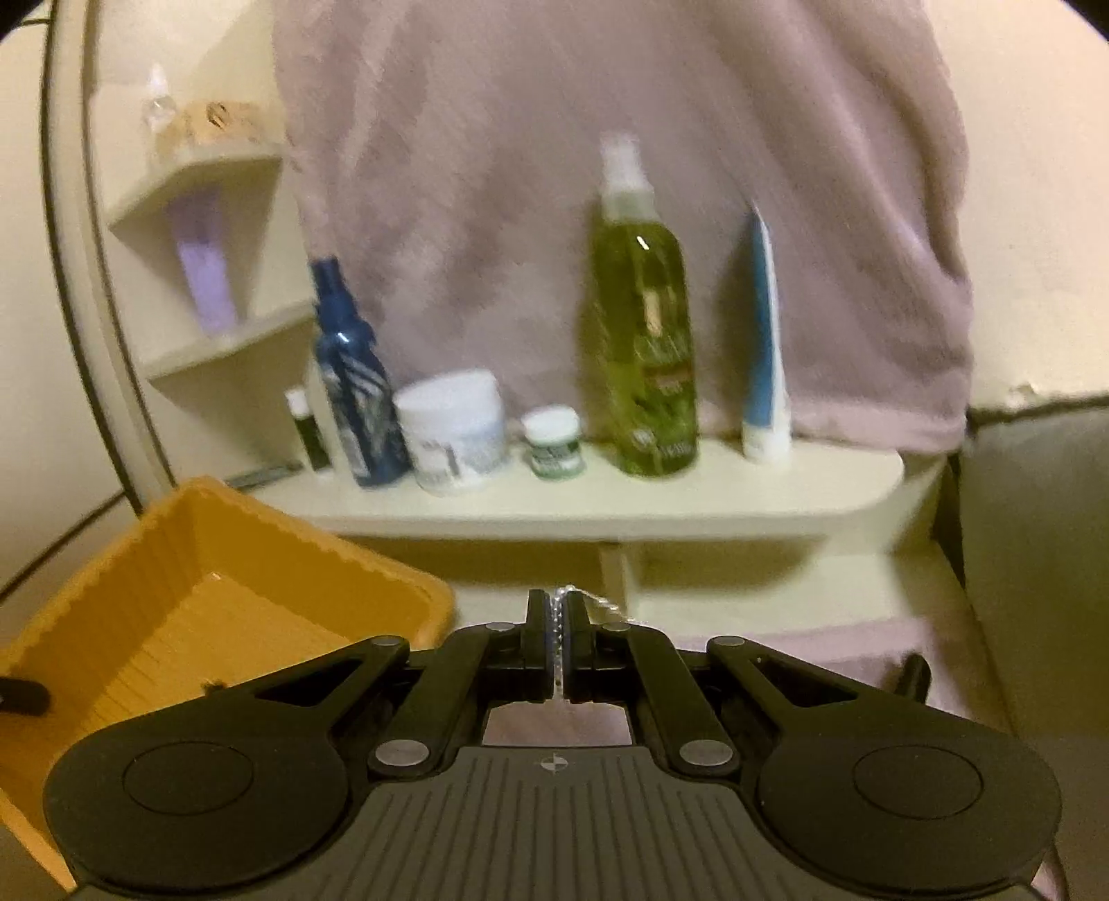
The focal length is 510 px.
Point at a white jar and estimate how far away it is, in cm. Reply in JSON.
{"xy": [452, 417], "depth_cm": 28.4}
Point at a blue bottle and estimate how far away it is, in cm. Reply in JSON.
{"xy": [360, 392], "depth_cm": 30.3}
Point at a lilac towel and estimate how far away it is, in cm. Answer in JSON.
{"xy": [444, 126], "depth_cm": 24.8}
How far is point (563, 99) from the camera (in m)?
0.227
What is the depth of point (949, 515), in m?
0.293
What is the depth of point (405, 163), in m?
0.265
